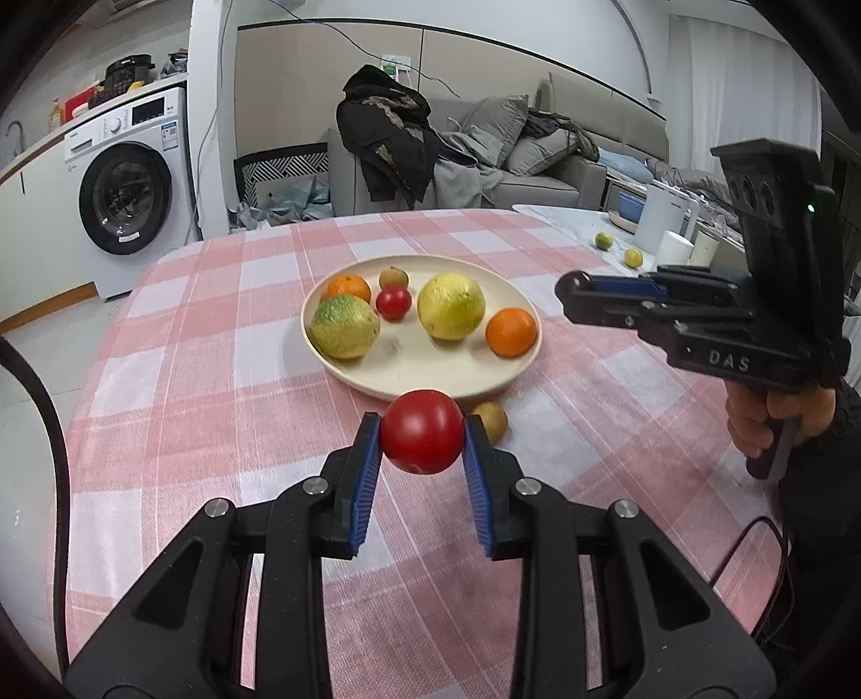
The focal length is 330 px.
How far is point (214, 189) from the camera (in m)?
1.046
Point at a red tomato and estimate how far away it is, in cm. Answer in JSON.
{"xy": [423, 435], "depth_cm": 10.6}
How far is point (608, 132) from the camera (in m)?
1.952
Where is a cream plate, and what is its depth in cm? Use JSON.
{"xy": [404, 360], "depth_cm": 25.2}
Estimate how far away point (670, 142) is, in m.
2.215
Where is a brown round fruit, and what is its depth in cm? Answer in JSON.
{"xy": [390, 277], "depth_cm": 31.0}
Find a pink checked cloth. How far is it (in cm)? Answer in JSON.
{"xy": [207, 397], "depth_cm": 20.6}
